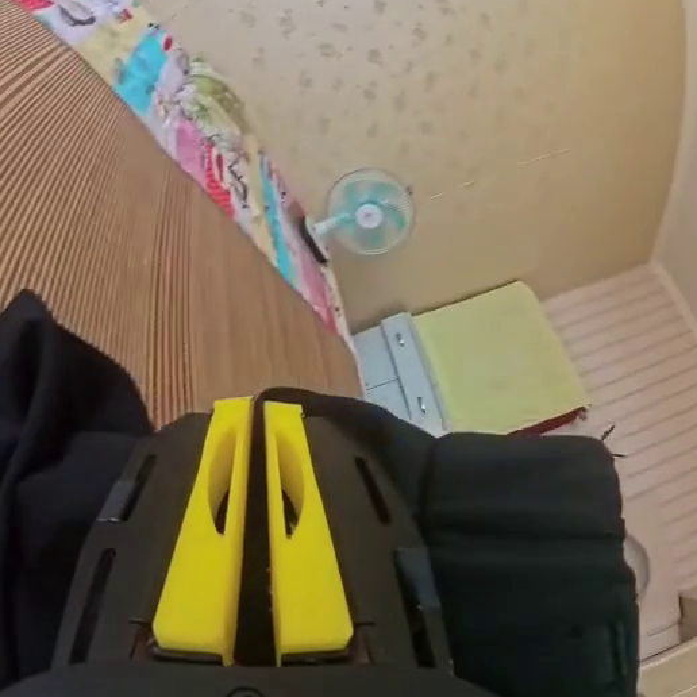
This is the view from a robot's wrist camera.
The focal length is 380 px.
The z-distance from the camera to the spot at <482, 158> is 86 inches.
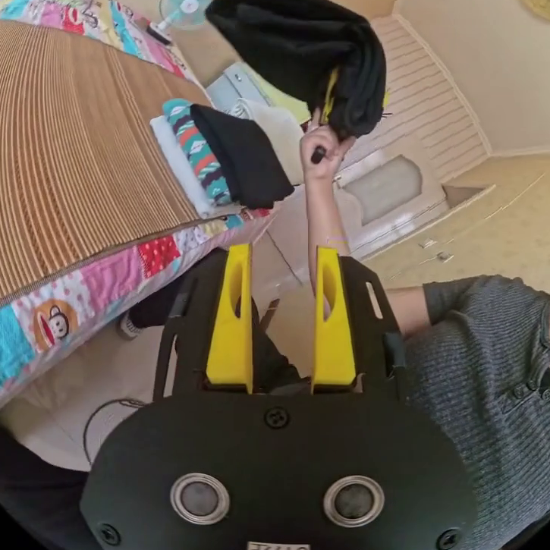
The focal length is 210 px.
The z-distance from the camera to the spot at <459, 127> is 74 inches.
